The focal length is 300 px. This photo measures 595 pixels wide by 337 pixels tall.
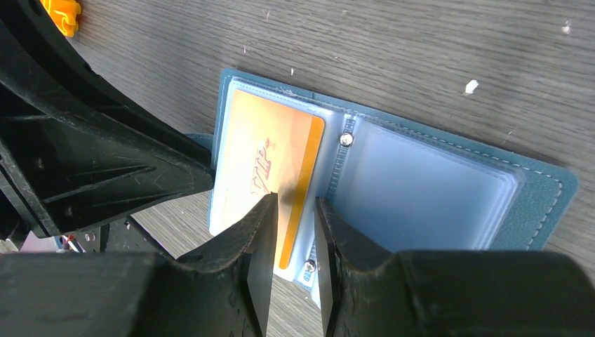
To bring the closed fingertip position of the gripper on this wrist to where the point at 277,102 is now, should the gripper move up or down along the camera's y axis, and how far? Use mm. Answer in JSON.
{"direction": "up", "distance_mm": 49}

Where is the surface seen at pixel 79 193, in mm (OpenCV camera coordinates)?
(-111, 12, 152)

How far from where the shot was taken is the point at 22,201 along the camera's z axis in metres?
0.13

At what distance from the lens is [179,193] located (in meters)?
0.17

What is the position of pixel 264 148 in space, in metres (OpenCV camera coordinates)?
(-0.018, -0.011, 0.156)

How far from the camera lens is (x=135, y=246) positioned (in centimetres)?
28.3

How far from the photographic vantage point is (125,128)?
0.472 ft

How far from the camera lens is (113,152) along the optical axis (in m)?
0.15

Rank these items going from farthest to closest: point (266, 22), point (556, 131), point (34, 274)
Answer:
point (266, 22)
point (556, 131)
point (34, 274)

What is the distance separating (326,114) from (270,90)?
0.04 meters

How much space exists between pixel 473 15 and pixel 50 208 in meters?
0.19

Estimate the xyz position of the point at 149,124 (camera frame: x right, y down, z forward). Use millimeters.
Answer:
(-81, -24, 164)

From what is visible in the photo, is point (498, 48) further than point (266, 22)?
No

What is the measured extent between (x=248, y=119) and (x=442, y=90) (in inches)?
3.64

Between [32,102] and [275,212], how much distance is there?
0.346ft

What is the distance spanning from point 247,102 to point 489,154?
0.365 ft

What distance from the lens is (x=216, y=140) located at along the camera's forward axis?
0.577ft

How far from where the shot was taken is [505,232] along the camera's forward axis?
0.11 meters

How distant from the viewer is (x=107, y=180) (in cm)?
14.8

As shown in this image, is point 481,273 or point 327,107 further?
point 327,107

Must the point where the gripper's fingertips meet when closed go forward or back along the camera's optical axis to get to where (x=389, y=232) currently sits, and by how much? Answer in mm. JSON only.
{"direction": "back", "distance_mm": 21}

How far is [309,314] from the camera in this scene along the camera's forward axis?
17.5 centimetres

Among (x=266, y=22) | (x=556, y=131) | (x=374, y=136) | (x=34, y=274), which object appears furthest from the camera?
(x=266, y=22)

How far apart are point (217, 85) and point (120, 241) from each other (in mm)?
211

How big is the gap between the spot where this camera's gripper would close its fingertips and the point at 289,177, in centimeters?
1.3

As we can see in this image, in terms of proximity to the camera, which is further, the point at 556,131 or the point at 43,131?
the point at 43,131

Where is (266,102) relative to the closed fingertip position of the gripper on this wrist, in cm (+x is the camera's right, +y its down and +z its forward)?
(-1.3, -5.0, 0.2)
